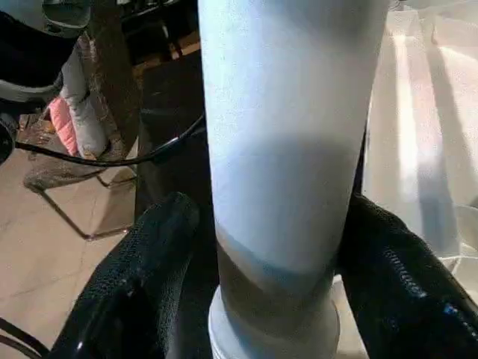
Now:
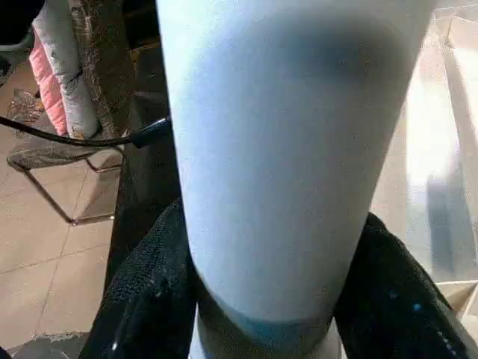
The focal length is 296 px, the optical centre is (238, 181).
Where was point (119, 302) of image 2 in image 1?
on the gripper
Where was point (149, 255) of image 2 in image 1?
on the gripper
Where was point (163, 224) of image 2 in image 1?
on the gripper
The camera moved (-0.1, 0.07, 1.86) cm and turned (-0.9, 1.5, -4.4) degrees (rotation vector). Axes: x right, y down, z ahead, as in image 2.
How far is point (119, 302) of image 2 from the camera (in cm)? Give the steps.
In image 1: it moves with the camera, so can't triangulate
Depth by eye ≈ 6.1 cm
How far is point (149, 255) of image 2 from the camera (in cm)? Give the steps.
In image 1: it moves with the camera, so can't triangulate
Depth by eye ≈ 7.2 cm
